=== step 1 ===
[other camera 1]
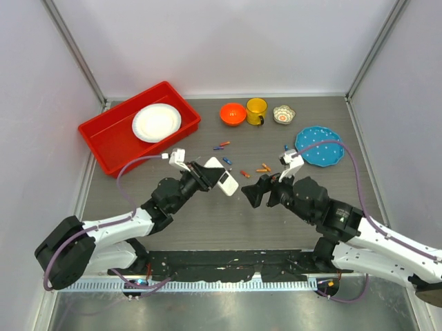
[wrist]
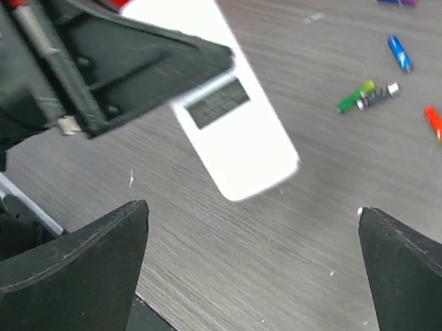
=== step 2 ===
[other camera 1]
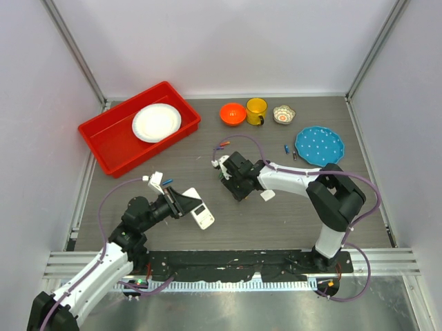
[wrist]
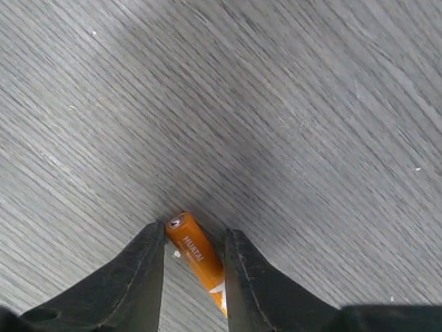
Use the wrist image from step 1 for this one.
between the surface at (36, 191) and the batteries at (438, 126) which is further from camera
the surface at (36, 191)
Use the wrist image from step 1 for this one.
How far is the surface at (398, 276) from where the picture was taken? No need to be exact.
106 mm
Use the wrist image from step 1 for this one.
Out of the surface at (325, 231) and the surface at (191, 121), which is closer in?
the surface at (191, 121)
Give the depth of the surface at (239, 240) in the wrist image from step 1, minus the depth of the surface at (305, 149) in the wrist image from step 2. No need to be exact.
261 mm
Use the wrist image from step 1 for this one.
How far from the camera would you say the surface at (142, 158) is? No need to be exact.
500 mm
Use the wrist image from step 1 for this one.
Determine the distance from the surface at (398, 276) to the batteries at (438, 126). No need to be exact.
279 mm
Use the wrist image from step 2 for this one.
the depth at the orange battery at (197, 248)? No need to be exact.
143 mm
